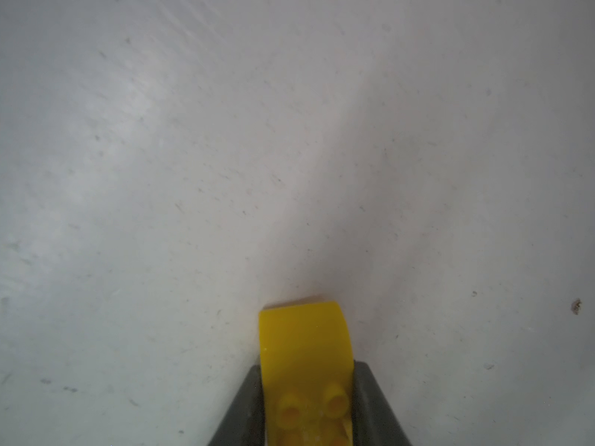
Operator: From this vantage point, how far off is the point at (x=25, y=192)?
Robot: Around 7.0 cm.
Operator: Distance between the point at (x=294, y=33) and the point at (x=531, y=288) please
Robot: Just about 17.7 cm.
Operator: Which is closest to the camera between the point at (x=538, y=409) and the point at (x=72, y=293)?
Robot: It looks like the point at (x=72, y=293) is nearer.
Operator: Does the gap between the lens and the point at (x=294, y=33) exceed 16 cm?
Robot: no
